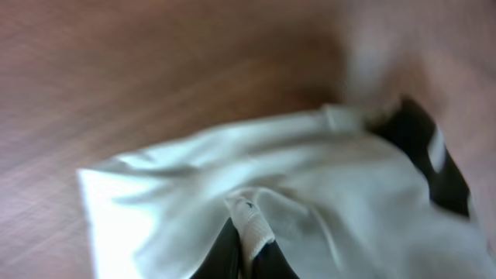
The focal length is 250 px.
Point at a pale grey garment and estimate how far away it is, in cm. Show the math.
Pixel: (335, 187)
Opposite edges: (82, 192), (428, 192)
Size in the image = 428 − 82 = 346 px
Actual size ≈ 24.0 cm
Depth = focal length × actual size / size in the image = 250 × 24.0 / 346 = 17.3 cm
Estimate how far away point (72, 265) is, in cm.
14.7
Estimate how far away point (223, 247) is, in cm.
6.9
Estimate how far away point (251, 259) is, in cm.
6.7
